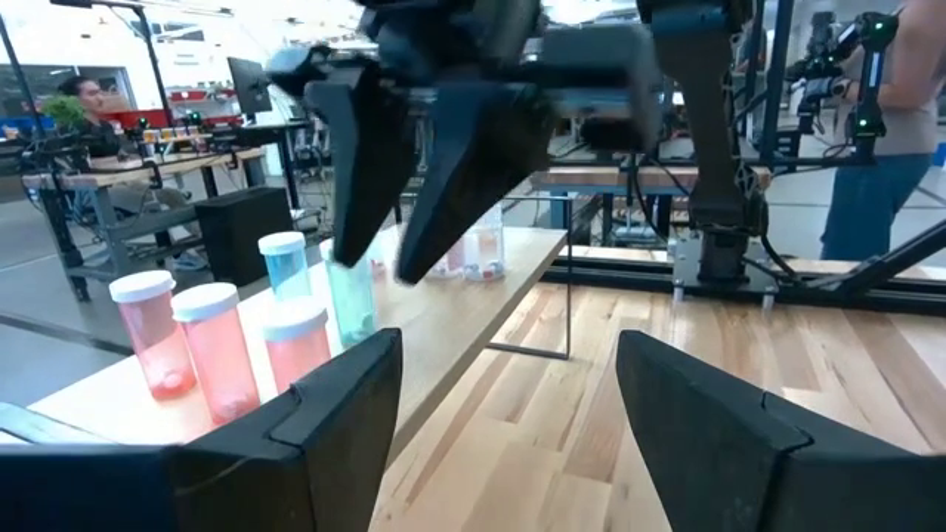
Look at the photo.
**In this image, is the pink bottle at 204,303 less than 10 cm from the tips of the fingers?**
No.

